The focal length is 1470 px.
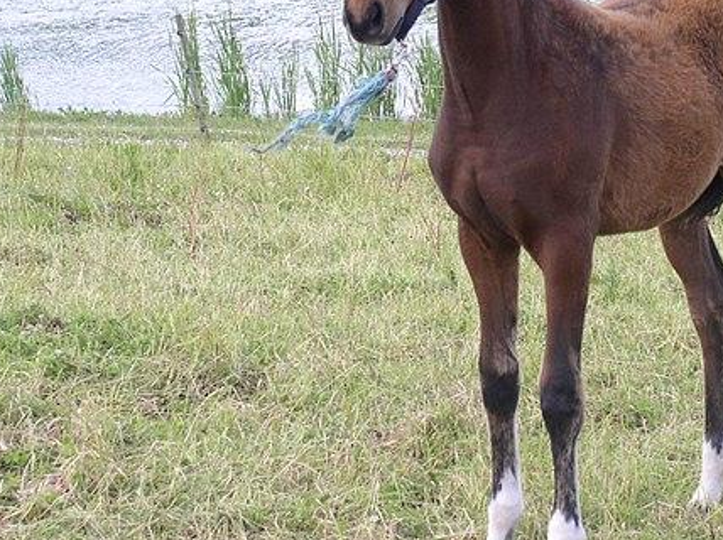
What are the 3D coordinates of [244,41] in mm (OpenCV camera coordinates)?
(-1533, -2993, 19279)

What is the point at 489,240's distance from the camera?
4.30m

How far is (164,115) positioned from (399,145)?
3373mm

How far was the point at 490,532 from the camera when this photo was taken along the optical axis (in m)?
4.53

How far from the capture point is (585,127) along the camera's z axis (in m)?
4.19

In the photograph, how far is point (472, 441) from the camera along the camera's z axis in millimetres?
5465

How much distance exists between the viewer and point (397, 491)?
504cm

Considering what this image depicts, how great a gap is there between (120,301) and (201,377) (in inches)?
35.7

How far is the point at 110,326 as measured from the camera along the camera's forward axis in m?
6.47

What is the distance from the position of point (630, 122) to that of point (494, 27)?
22.2 inches

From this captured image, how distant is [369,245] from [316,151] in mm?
2374

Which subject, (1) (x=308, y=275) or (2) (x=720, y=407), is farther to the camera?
(1) (x=308, y=275)

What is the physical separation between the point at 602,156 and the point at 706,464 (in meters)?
1.36

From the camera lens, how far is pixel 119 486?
506cm

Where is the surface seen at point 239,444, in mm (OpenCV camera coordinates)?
(-444, 636, 5408)

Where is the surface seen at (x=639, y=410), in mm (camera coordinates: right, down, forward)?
(1109, 564, 5834)

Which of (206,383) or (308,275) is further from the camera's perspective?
(308,275)

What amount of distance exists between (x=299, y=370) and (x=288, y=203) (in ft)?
11.2

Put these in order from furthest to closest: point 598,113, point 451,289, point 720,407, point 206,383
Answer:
point 451,289, point 206,383, point 720,407, point 598,113

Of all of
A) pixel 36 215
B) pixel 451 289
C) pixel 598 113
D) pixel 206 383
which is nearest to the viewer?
pixel 598 113

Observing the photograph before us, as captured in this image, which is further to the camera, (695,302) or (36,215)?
(36,215)

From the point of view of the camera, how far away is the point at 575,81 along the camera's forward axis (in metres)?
4.23

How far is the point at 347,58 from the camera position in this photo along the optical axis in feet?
53.7
